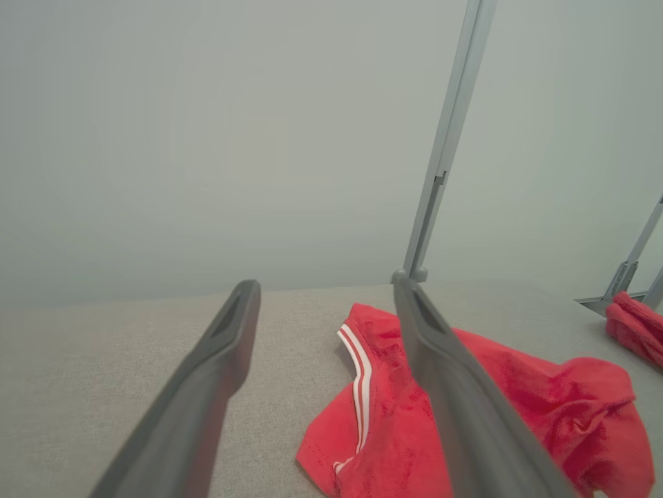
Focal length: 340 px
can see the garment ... Yes
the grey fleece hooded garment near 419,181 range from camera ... No grey fleece hooded garment in this image
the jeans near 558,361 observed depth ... Jeans not visible
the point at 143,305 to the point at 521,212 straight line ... 96.4 cm
